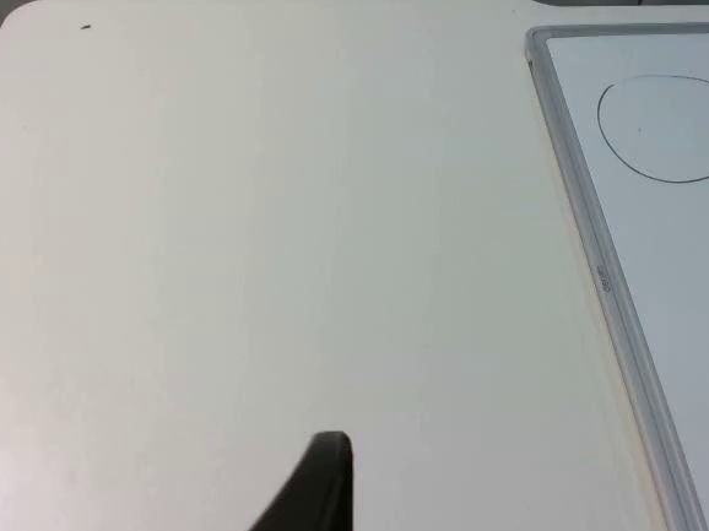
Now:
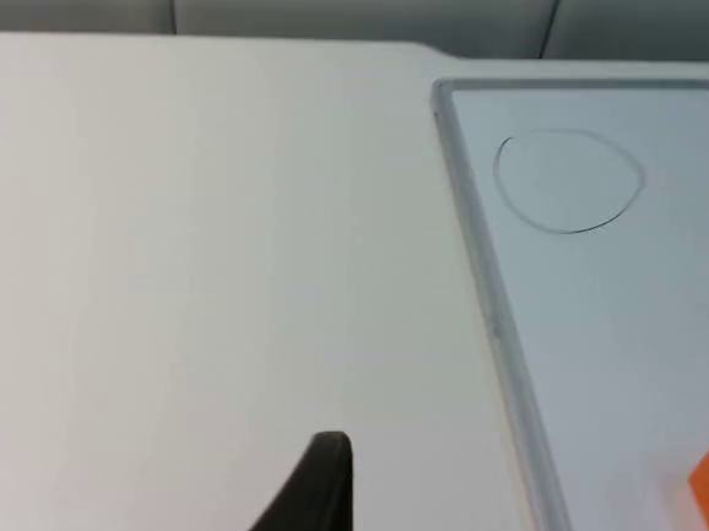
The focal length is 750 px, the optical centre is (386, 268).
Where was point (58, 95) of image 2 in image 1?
[150, 59]
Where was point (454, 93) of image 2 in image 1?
[549, 41]
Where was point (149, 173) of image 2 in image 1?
[241, 133]
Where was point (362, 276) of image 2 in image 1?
[460, 231]
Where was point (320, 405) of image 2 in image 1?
[422, 361]
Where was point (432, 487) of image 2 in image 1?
[542, 445]
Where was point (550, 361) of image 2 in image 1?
[665, 316]
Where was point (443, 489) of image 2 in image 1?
[554, 448]
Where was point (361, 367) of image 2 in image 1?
[462, 323]
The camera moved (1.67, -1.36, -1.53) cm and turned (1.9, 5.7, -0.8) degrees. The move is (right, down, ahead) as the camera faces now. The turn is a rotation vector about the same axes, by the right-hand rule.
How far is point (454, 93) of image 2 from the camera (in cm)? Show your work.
Match in image 1: (549, 41)
Lens distortion: small
Without the rotation = (549, 41) rotated by (-1.9, -5.7, 0.8) degrees = (474, 73)
Shift in x = 474 - 454 = 20 px
Pixels from centre = 474 - 386 = 88 px
Depth = (focal length * move right - pixels from centre * move ahead) / shift = (750 * 1.67 - 88 * (-1.53)) / 20 = (1252.5 - (-134.64)) / 20 = 1387.14 / 20 = 69.4 cm
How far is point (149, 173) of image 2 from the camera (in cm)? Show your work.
Match in image 1: (241, 133)
Lens distortion: small
Without the rotation = (241, 133) rotated by (-1.9, -5.7, 0.8) degrees = (165, 153)
Shift in y = 153 - 173 = -20 px
Pixels from centre = 153 - 268 = -115 px
Depth = (focal length * move down - pixels from centre * move ahead) / shift = (750 * (-1.36) - (-115) * (-1.53)) / (-20) = (-1020 - 175.95) / (-20) = -1195.95 / (-20) = 59.8 cm
